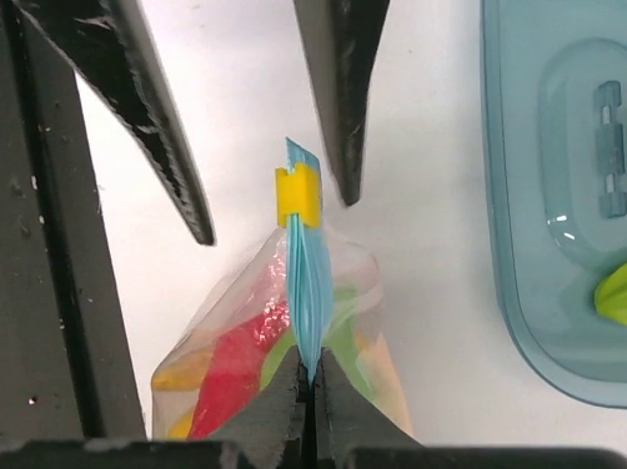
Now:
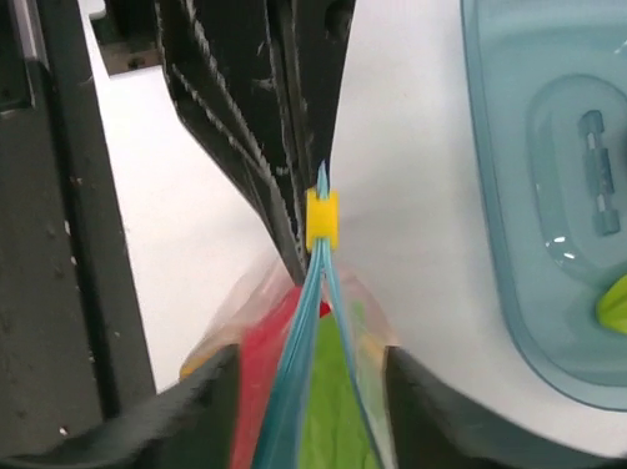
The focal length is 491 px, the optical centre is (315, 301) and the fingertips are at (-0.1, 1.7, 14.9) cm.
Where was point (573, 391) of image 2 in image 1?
[562, 382]
